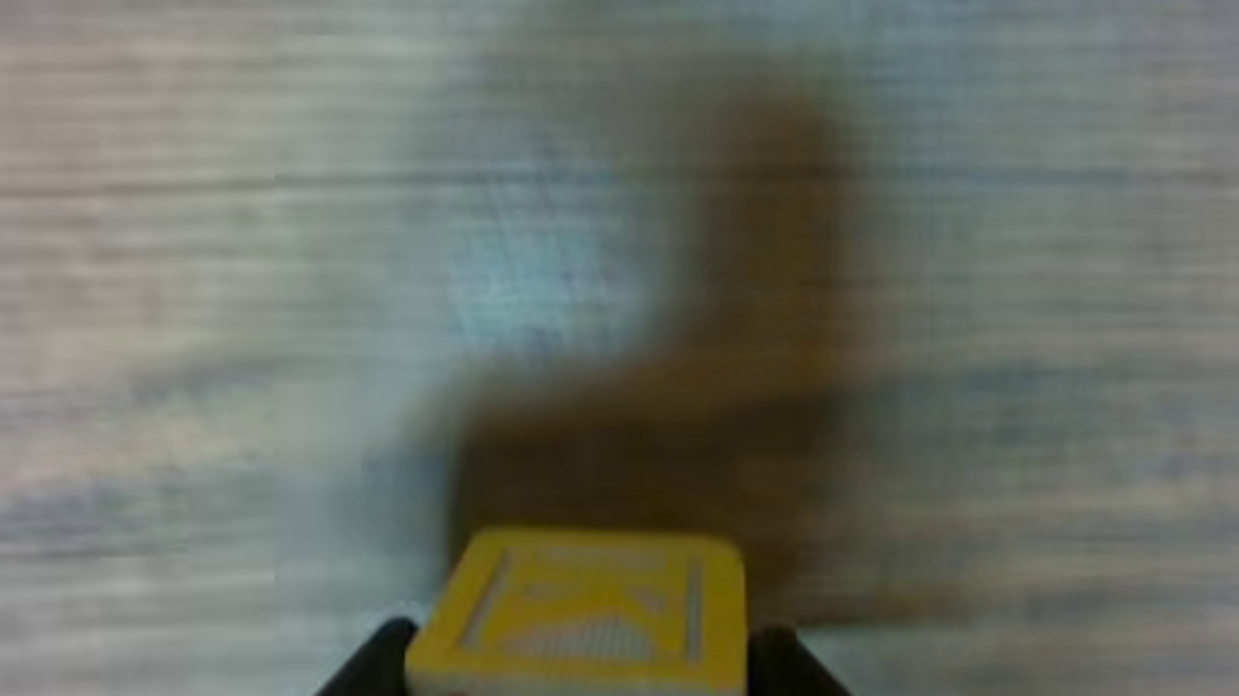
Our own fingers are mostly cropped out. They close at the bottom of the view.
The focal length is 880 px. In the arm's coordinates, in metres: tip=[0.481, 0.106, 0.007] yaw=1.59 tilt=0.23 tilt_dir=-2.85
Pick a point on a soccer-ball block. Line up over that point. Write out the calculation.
Soccer-ball block: at (582, 640)
Spot straight below the gripper: (612, 670)
Error right in the picture ≈ -0.002 m
Error up in the picture ≈ 0.010 m
Picture right, in the arm's axes = (cos(yaw), sin(yaw)) = (cos(1.59), sin(1.59)) = (-0.019, 1.000)
Picture up, in the arm's axes = (-sin(yaw), cos(yaw)) = (-1.000, -0.019)
Move = error right × picture right + error up × picture up = -0.002 × (-0.019, 1.000) + 0.010 × (-1.000, -0.019) = (-0.010, -0.002) m
Target = tip + move = (0.481, 0.106) + (-0.010, -0.002) = (0.471, 0.104) m
Distance to move = √((-0.010)² + (-0.002)²) = 0.010 m
Lined up before the move (within 0.02 m)? 0.010 < 0.02, so yes
